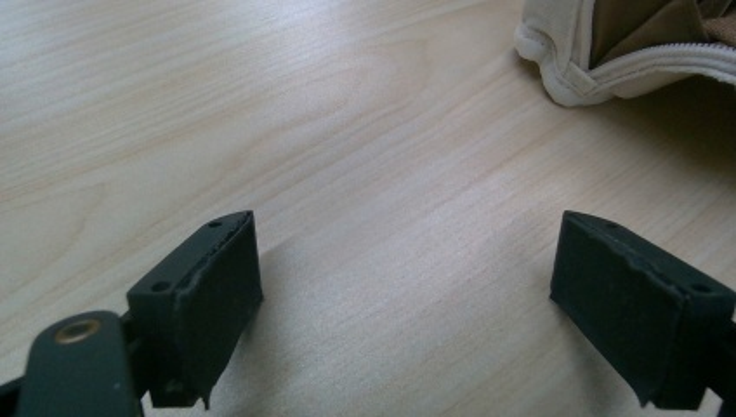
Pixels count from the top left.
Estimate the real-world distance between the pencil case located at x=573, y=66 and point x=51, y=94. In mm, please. It comes to 192 mm.
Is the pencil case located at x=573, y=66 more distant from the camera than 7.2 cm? Yes
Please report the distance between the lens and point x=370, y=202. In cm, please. It's about 12.0 cm away.
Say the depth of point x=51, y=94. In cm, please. It's 14.2 cm away.
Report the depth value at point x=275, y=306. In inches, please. Depth: 4.1 in.
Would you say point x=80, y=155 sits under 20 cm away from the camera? Yes
